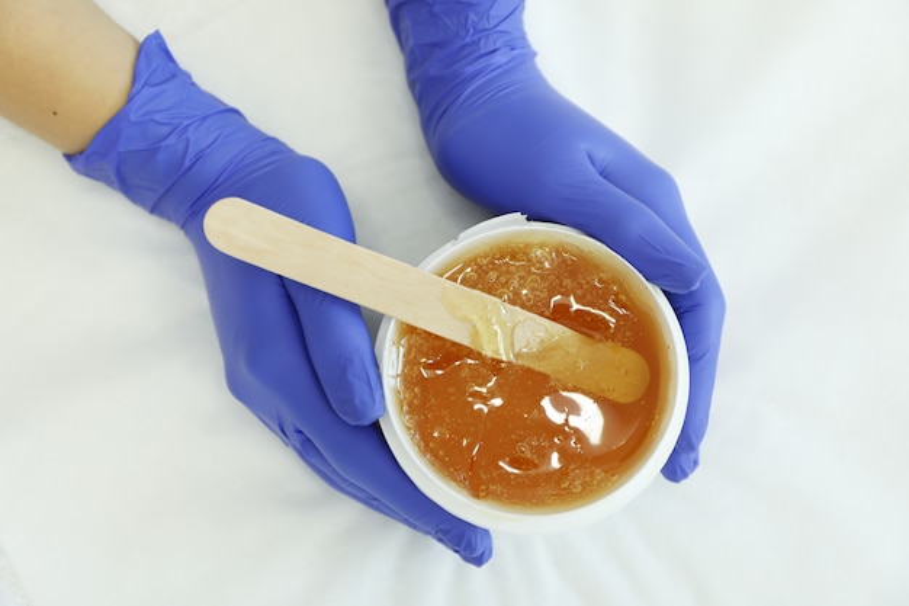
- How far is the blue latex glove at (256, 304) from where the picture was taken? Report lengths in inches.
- approximately 17.7 inches
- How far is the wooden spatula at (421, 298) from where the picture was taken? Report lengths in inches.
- approximately 15.5 inches
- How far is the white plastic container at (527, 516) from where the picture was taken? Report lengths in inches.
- approximately 15.5 inches
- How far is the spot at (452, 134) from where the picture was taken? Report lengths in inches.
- approximately 18.6 inches
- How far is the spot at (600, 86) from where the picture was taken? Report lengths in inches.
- approximately 19.7 inches
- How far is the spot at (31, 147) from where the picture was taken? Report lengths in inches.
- approximately 19.1 inches
